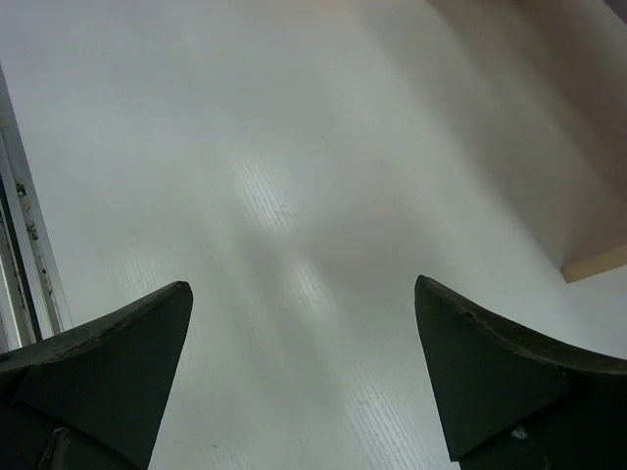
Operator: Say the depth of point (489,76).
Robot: 43.5cm.
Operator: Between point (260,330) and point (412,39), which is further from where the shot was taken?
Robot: Point (412,39).
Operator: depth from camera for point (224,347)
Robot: 33.4cm.
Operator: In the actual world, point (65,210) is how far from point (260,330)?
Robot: 22.6cm.
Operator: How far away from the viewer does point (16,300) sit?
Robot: 34.5cm.
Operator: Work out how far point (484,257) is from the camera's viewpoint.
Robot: 36.5cm.
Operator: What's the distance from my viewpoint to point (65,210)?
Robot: 37.4cm.
